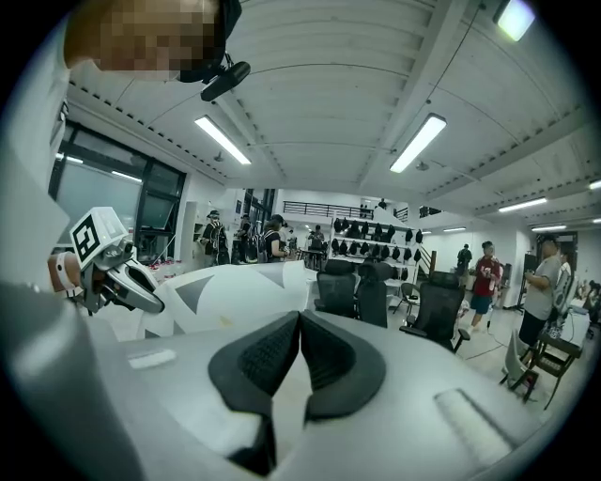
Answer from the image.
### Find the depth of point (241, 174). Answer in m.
Roughly 3.536 m.

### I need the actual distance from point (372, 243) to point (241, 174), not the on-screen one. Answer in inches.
Roughly 145.5 in.

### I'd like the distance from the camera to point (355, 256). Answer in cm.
Roughly 280.8 cm.

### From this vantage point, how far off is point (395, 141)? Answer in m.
Roughly 1.607 m.

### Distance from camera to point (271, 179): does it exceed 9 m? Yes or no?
No.

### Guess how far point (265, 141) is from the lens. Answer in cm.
Roughly 212.3 cm.

